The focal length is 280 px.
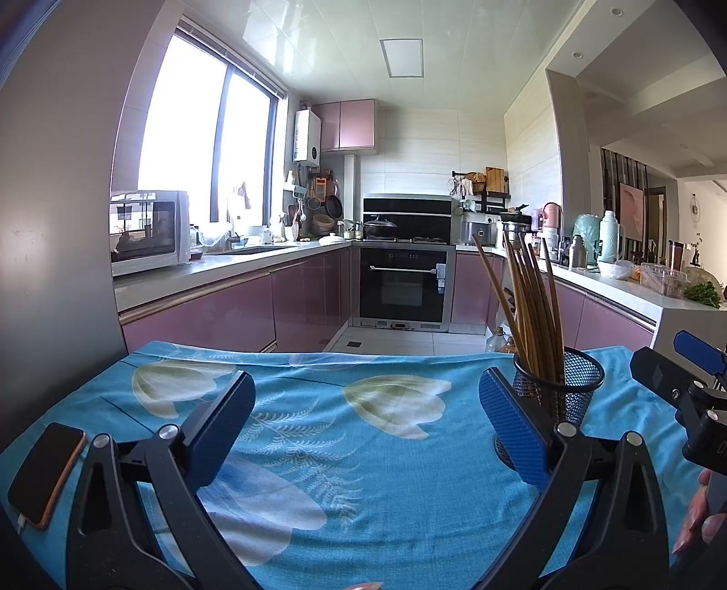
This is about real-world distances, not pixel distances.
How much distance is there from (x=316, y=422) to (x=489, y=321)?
7.606ft

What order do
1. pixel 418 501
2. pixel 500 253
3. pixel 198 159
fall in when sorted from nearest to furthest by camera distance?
pixel 418 501, pixel 198 159, pixel 500 253

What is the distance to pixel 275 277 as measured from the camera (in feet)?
3.81

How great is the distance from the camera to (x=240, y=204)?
1.36 metres

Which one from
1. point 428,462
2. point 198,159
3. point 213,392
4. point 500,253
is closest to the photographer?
point 428,462

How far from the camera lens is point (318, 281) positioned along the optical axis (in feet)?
5.66

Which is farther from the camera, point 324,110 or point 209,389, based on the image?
point 324,110

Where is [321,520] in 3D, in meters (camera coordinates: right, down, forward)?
(-0.032, 0.165, 0.152)

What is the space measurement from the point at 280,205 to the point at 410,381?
7.351 ft

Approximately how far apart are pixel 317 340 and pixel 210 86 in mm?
1878

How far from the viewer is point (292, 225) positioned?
7.435 ft

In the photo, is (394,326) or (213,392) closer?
(213,392)

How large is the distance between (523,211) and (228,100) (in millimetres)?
2360

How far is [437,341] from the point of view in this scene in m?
2.27

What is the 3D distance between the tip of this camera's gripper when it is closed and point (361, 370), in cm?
25.2

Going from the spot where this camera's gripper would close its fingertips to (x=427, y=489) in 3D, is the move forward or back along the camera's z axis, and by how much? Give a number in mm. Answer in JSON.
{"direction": "forward", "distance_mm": 53}

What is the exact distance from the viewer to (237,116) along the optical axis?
162.3 cm

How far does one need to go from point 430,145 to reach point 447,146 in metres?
0.18

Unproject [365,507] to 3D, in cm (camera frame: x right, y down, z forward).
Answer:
(-0.1, 16.3, 16.7)

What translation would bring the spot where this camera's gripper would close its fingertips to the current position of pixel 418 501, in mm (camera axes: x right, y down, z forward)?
(41, 128, 41)

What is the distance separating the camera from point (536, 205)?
1860 mm

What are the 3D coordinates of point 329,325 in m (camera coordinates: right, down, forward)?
(-0.271, 0.234, 2.018)

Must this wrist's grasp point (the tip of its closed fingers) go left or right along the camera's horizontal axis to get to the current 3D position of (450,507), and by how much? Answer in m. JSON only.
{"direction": "right", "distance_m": 0.065}

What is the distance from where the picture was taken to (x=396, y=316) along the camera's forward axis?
8.223 ft

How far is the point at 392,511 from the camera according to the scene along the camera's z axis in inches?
6.40

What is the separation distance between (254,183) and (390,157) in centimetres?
144.3
